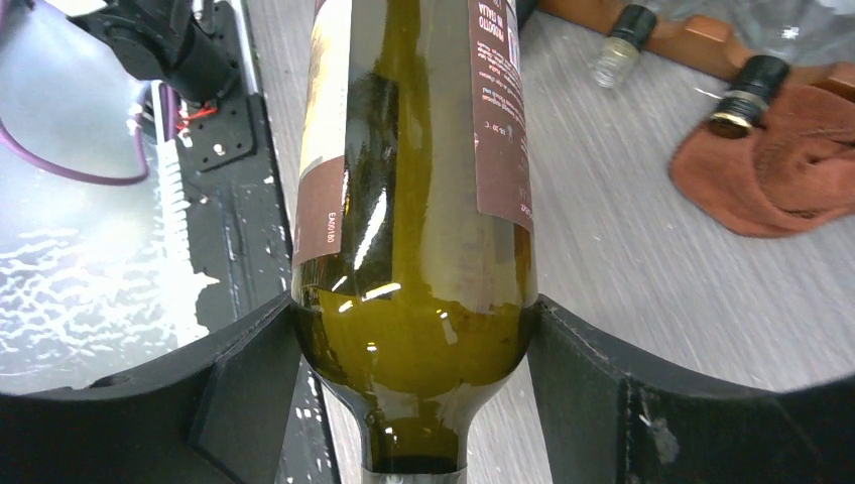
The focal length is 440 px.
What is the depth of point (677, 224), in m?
0.327
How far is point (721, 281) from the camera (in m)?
0.311
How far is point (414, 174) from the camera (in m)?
0.109
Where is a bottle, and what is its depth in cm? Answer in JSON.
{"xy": [414, 202], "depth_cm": 10.8}
